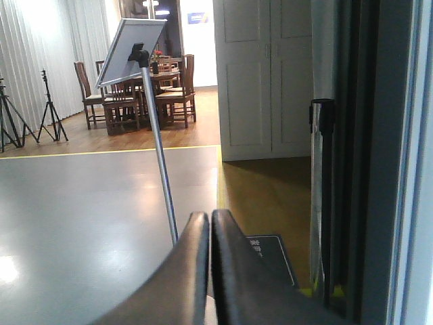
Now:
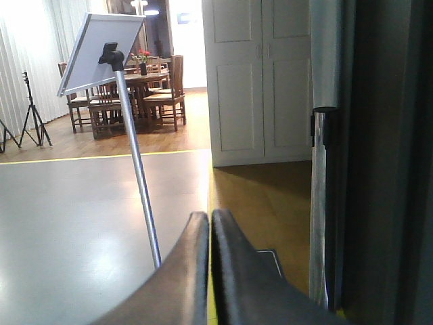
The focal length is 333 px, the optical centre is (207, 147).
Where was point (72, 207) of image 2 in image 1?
[90, 196]
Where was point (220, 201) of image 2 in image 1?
[229, 192]
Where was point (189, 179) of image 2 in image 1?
[200, 172]
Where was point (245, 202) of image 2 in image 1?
[252, 193]
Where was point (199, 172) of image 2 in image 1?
[209, 166]
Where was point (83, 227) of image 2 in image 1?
[101, 214]
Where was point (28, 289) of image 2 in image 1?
[54, 267]
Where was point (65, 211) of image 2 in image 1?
[84, 200]
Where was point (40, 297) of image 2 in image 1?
[65, 273]
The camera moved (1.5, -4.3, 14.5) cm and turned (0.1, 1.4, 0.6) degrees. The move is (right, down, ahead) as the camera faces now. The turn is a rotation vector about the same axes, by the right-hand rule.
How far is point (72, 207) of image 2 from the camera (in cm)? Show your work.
Match in image 1: (90, 196)
Lens distortion: small
Without the rotation = (90, 196) rotated by (-0.1, -1.4, -0.6) degrees = (81, 198)
Disparity in x = 81 − 72 = 9 px, too small to triangulate
Estimated depth ≈ 251.4 cm
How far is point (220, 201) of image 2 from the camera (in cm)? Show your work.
Match in image 1: (229, 192)
Lens distortion: small
Without the rotation = (229, 192) rotated by (-0.1, -1.4, -0.6) degrees = (221, 192)
Disparity in y = 192 − 201 = -9 px, too small to triangulate
Estimated depth ≈ 239.9 cm
